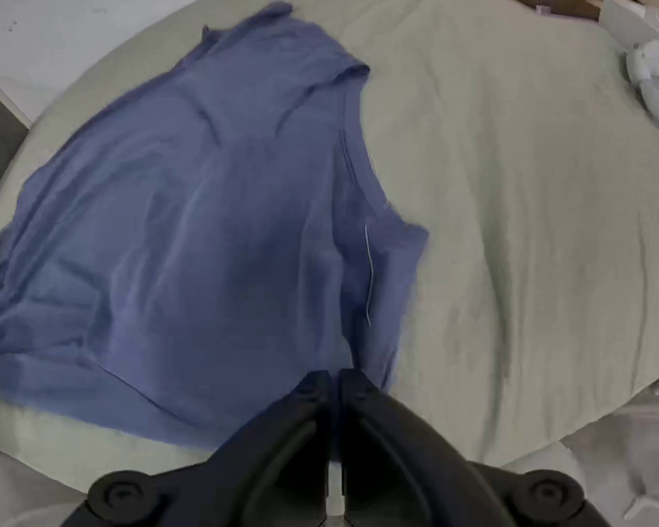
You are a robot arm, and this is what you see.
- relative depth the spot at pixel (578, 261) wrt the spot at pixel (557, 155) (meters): -0.030
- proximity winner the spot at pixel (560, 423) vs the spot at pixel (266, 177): spot at pixel (560, 423)
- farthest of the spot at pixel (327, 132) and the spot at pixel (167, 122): spot at pixel (167, 122)
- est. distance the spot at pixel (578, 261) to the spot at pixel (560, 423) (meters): 0.099
